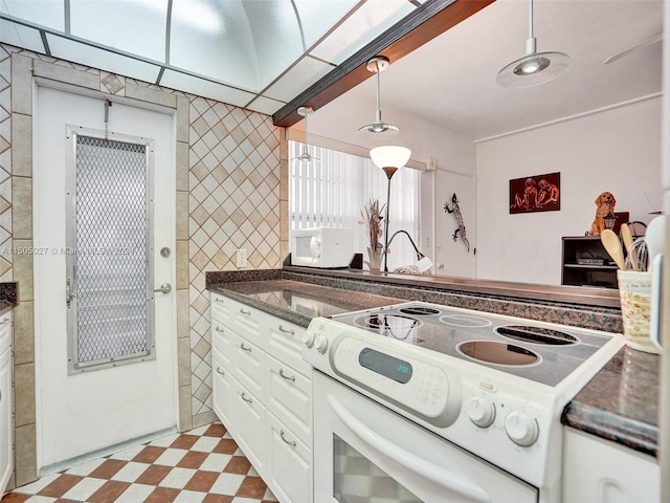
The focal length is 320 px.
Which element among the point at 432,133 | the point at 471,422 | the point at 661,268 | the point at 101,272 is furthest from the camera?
the point at 432,133

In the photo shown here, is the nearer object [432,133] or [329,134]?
[329,134]

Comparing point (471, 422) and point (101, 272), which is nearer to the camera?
point (471, 422)

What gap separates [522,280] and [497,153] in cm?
170

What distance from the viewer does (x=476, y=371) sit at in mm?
663

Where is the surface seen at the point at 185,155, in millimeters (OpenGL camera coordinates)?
(-966, 620, -2072)

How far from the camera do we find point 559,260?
3.75 m

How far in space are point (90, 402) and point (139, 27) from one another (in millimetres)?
2084

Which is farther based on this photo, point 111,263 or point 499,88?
point 499,88

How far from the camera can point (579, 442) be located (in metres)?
0.56

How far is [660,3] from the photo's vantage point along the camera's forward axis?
1.93m

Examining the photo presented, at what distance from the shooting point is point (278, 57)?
1851 millimetres

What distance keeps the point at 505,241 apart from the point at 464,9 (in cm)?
351

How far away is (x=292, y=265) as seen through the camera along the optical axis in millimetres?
2506

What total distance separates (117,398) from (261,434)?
1035mm

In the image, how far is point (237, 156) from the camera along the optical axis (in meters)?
2.29

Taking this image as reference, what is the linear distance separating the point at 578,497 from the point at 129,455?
219 cm

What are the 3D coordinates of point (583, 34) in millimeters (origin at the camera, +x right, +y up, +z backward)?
(1704, 1489, -2193)

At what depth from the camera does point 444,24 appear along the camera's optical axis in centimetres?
139

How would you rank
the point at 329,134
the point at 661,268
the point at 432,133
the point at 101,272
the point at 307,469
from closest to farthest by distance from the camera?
the point at 661,268 → the point at 307,469 → the point at 101,272 → the point at 329,134 → the point at 432,133

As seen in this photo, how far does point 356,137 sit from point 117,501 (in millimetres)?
2966

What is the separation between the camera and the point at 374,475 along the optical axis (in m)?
0.90

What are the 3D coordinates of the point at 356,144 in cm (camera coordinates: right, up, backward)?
(20, 101, -301)
